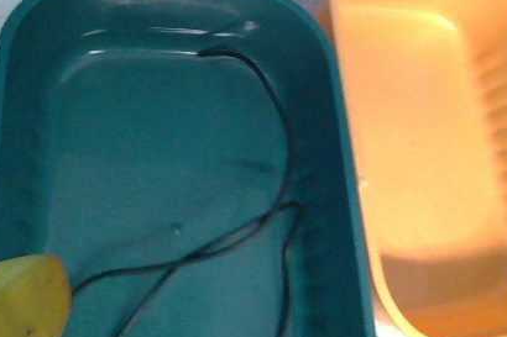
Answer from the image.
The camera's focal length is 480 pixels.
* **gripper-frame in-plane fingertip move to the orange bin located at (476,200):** 4.8 in to the right; 5.6 in down
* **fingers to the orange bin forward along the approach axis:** 8.3 in
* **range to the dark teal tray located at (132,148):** 10.7 in
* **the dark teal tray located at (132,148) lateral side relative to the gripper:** Left
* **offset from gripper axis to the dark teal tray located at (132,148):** 3.9 in to the left; 2.8 in down
